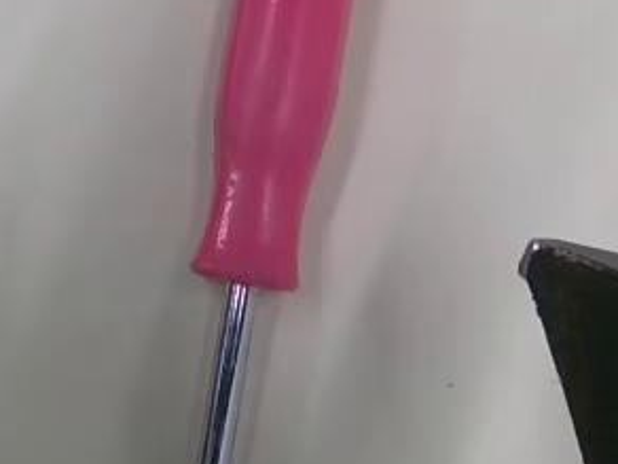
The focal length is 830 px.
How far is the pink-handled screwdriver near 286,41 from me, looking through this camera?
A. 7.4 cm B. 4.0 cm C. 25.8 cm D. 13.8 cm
D
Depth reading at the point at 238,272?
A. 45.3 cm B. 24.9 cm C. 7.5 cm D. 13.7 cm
D
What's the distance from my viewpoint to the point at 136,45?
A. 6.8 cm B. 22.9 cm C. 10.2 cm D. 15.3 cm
D
